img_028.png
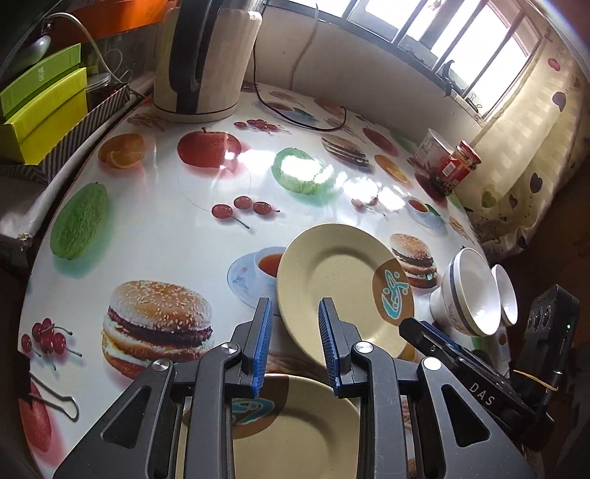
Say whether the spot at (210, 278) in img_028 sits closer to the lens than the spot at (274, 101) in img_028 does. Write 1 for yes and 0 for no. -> 1
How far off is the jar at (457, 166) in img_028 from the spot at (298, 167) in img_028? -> 35.9 cm
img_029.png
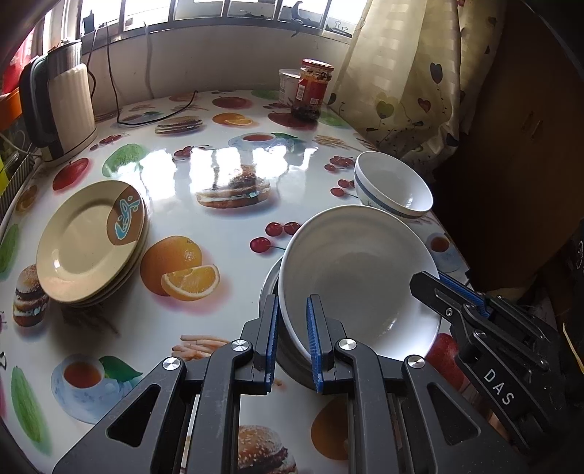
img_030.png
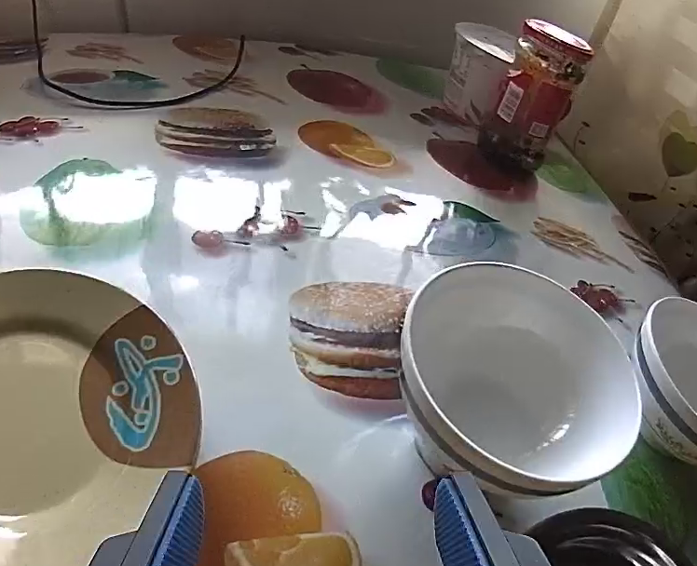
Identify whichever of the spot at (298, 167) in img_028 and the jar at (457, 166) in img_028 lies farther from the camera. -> the jar at (457, 166) in img_028
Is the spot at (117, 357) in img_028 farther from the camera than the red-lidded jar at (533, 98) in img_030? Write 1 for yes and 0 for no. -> 0
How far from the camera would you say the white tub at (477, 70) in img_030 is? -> 51.5 cm
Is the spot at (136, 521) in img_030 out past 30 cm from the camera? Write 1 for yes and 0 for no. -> 0
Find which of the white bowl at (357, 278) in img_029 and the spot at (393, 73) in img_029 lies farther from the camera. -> the spot at (393, 73) in img_029
